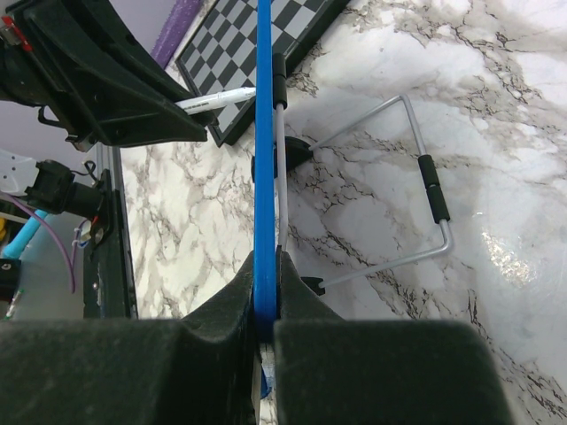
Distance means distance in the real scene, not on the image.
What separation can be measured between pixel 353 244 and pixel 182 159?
35.7 centimetres

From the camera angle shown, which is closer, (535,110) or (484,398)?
(484,398)

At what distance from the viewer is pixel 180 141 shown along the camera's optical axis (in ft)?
0.862

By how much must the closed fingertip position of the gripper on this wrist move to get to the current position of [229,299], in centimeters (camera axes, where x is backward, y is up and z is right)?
(5.6, -0.3, -0.9)

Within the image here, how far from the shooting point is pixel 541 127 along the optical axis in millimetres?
225

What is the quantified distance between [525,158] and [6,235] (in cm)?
306.3

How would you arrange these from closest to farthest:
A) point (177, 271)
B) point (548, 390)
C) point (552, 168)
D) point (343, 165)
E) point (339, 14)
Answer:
point (548, 390)
point (552, 168)
point (343, 165)
point (339, 14)
point (177, 271)

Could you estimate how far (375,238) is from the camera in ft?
0.914

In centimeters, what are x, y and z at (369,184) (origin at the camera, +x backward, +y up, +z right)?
(-29.8, 2.5, 7.2)

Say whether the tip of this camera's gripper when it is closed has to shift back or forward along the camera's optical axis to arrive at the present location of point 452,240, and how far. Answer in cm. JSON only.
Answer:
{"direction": "forward", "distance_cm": 8.9}

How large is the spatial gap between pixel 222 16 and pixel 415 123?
1.422ft

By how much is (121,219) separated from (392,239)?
523mm

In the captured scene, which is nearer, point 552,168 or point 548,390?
point 548,390

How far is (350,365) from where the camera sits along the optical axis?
1.22 inches

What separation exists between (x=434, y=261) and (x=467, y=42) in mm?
183

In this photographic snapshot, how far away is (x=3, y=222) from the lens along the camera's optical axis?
8.016 ft

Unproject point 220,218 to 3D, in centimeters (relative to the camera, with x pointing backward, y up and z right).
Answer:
(-42.9, -0.5, -8.1)

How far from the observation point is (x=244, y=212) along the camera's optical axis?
1.319 feet

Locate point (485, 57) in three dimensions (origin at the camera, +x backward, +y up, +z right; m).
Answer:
(-0.266, 0.122, 0.154)

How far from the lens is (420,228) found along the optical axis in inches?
10.10

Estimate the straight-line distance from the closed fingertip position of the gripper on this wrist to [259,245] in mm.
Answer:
54

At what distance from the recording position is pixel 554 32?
0.239m

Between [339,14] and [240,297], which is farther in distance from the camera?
[339,14]

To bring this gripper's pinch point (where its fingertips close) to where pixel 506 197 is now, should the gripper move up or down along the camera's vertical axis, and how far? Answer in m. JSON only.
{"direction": "up", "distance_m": 0.030}

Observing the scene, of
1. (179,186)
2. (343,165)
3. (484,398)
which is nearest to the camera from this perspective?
(484,398)

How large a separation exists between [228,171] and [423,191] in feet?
0.857

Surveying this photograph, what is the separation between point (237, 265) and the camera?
379 mm
